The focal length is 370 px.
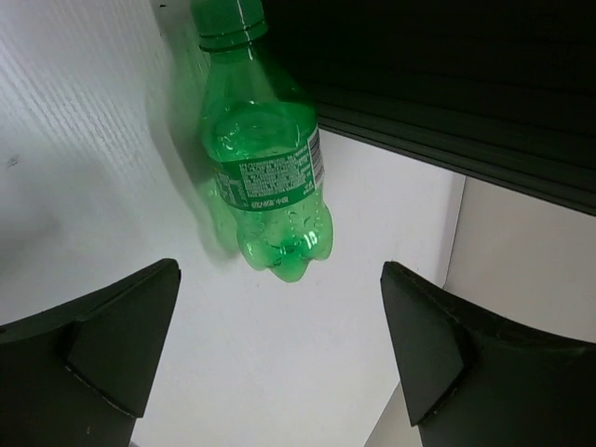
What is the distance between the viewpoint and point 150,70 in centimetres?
16.9

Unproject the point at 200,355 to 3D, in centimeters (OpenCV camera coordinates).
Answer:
(-6.5, 9.3, 26.4)

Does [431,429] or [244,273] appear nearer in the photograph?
[431,429]

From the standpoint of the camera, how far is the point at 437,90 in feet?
0.504

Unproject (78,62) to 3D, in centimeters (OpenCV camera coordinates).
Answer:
(-8.5, -6.6, 14.5)

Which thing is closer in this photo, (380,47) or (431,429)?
(431,429)

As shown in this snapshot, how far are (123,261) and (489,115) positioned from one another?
0.604ft

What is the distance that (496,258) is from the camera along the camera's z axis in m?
0.816

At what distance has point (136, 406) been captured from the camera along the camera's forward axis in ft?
0.368

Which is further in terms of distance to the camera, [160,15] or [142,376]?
[160,15]

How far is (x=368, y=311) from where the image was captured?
52.5cm

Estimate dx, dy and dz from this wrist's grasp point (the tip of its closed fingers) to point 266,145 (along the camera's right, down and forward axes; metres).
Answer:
(-0.006, -0.055, 0.022)

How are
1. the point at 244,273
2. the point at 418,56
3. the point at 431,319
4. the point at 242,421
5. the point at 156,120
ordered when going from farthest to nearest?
the point at 242,421
the point at 244,273
the point at 156,120
the point at 418,56
the point at 431,319

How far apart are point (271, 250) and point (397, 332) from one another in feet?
0.337

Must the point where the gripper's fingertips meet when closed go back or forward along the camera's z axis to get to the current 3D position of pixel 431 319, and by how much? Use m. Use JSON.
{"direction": "back", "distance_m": 0.054}

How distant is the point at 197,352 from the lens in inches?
10.30

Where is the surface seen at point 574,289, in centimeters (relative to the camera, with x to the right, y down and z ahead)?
(57.3, 12.6, 73.1)

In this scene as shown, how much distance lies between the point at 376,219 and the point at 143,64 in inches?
12.84

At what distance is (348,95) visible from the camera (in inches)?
7.39

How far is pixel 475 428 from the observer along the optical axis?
75mm

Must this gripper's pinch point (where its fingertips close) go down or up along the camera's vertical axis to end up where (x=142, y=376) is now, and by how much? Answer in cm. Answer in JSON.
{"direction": "down", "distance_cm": 3.1}

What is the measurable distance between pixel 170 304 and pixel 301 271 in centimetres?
10.6

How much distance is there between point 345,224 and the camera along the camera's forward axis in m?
0.378

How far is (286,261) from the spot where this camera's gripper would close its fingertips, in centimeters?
7.3

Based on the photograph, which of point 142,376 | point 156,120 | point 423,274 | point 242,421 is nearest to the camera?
point 142,376

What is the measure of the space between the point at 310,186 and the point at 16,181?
0.128 m
